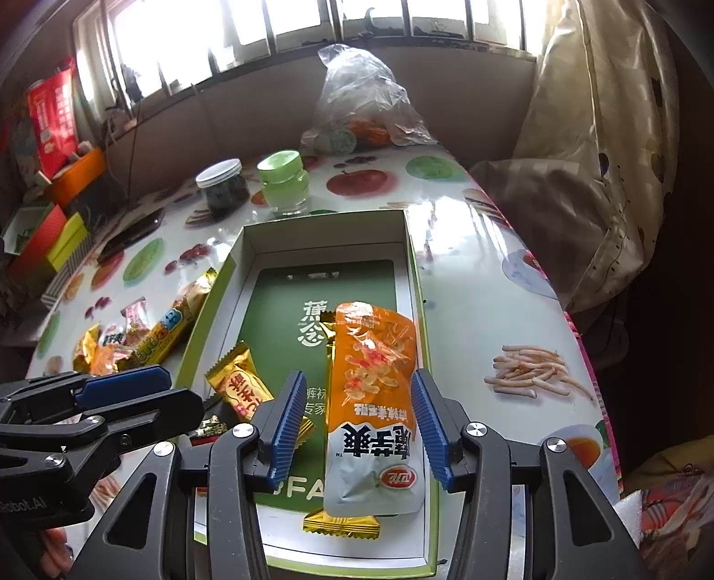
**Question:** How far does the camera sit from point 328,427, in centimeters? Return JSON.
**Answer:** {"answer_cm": 11.9}

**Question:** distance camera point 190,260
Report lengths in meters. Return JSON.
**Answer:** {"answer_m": 0.289}

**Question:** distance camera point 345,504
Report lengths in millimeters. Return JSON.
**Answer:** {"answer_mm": 95}

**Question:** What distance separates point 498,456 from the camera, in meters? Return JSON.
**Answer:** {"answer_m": 0.060}

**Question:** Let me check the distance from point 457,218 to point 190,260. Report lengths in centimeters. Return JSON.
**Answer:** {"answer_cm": 30.4}

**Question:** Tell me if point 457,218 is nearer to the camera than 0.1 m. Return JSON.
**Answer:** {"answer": false}

